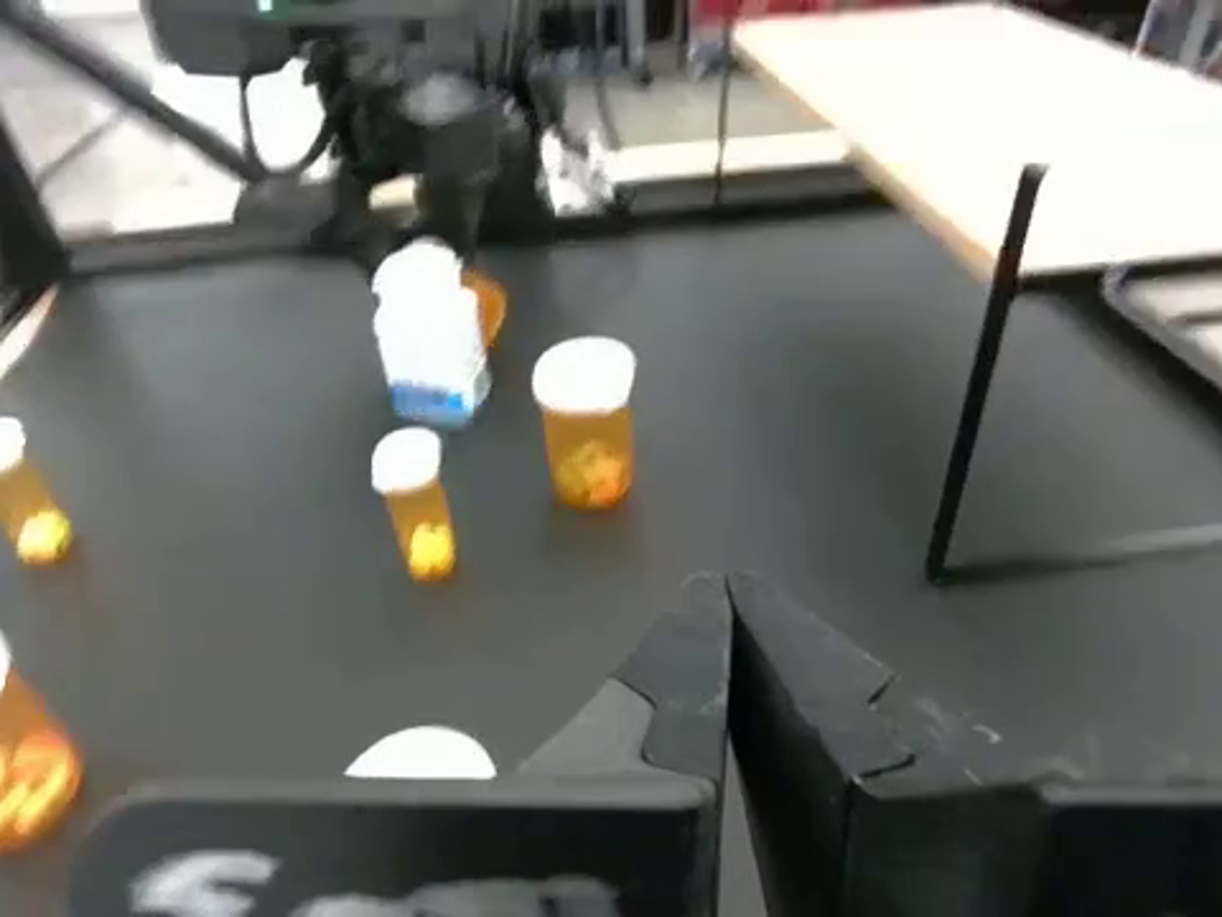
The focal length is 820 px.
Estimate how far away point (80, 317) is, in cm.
57.8
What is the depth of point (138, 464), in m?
0.45
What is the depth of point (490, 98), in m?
0.43
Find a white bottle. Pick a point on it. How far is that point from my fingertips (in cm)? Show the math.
Where the fingertips would meet: at (720, 602), depth ≈ 10.9 cm
White bottle: at (428, 329), depth ≈ 42.9 cm
Ahead = object depth - fingertip depth = 42.9 - 10.9 = 32.0 cm
Right of the fingertips ≈ -12.1 cm
Down from the fingertips ≈ -8.8 cm
Distance = √(ahead² + right² + down²) = √(32.0² + (-12.1)² + (-8.8)²) = 35.3 cm
